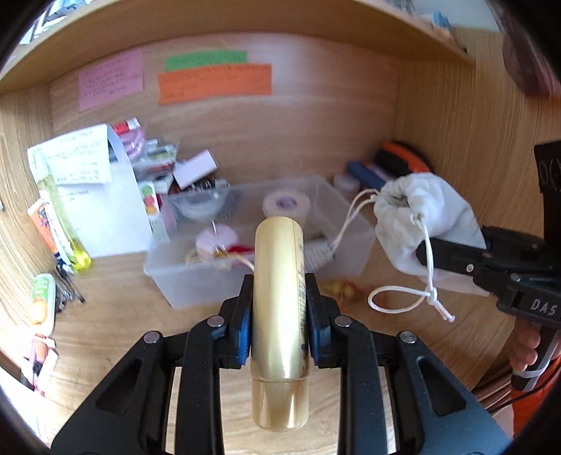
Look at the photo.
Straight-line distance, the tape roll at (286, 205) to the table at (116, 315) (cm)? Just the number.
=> 28.0
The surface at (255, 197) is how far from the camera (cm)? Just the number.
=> 34.1
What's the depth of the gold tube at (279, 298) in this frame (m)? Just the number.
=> 0.086
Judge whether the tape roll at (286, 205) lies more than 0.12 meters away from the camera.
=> Yes
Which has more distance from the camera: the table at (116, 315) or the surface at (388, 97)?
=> surface at (388, 97)
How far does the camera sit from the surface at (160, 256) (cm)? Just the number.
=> 22.8
